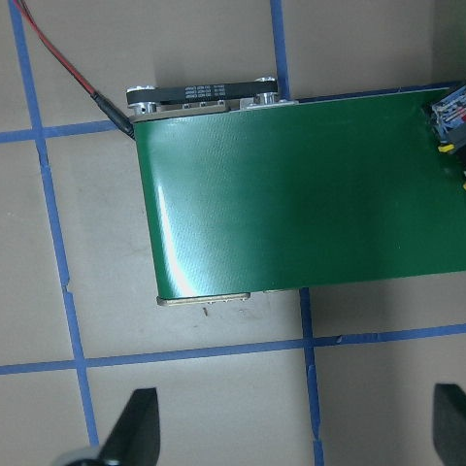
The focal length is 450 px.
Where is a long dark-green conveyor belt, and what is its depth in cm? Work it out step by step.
Location: (337, 191)
Edge pixels: (349, 99), (368, 280)
Size in the image = sqrt((368 - 349)^2 + (280 - 99)^2) = 182 px
Real size: about 14.7 cm
Depth = focal length * real size / size in the image = 450 * 14.7 / 182 = 36.3 cm
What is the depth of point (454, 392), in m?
0.13
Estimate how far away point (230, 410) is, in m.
0.48
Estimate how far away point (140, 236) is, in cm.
44.7
